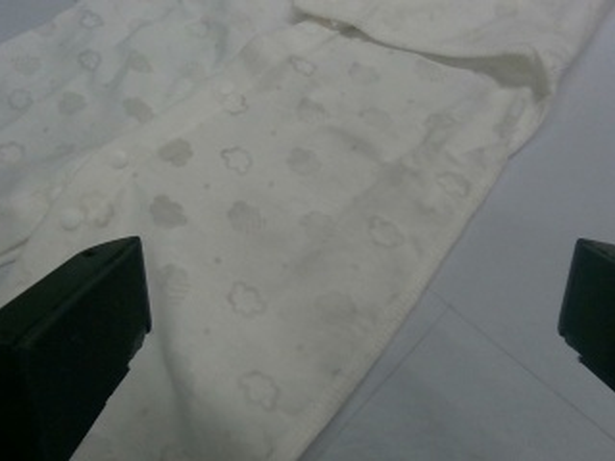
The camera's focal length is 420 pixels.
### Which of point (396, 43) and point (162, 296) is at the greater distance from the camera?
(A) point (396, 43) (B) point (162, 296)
(A)

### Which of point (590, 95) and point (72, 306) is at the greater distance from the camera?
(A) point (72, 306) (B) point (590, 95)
(B)

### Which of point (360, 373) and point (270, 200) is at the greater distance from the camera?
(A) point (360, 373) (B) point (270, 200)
(B)

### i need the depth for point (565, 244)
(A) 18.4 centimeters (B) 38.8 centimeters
(A)

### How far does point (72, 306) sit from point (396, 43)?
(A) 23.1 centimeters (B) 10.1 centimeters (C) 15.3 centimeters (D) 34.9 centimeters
(A)

